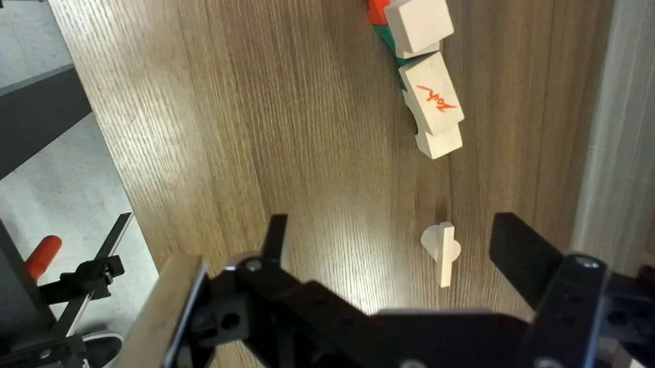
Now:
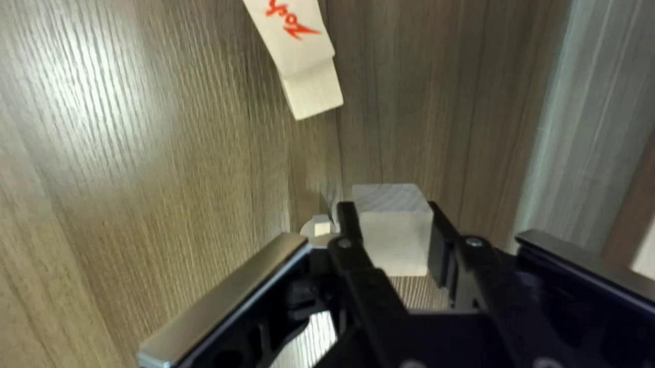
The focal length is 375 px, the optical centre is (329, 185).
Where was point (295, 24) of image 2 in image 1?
[442, 104]
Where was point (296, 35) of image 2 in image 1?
[442, 109]
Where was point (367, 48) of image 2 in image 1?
[469, 106]
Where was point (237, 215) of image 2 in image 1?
[380, 227]
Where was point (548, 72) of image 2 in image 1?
[593, 107]
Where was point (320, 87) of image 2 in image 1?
[448, 137]
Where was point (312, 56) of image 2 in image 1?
[451, 120]
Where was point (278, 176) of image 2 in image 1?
[408, 197]
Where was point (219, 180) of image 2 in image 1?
[371, 202]
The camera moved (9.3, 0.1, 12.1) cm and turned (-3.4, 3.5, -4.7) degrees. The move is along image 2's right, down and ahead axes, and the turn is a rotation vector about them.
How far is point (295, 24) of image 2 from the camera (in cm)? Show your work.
Match in image 1: (442, 104)
Lens distortion: small
Corrected for the turn = (442, 104) rotated by (3.4, -3.5, 4.7) degrees = (426, 91)
Shift in x = 426 - 295 = 131 px
Pixels from centre = 426 - 329 = 97 px
Depth = (focal length × move right - pixels from centre × move ahead) / shift = (375 × 9.3 - 97 × 12.1) / 131 = (3487.5 - 1173.7) / 131 = 2313.8 / 131 = 17.7 cm
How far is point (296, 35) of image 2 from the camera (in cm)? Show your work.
Match in image 1: (442, 109)
Lens distortion: small
Corrected for the turn = (442, 109) rotated by (3.4, -3.5, 4.7) degrees = (425, 96)
Shift in x = 425 - 296 = 129 px
Pixels from centre = 425 - 329 = 96 px
Depth = (focal length × move right - pixels from centre × move ahead) / shift = (375 × 9.3 - 96 × 12.1) / 129 = (3487.5 - 1161.6) / 129 = 2325.9 / 129 = 18.0 cm
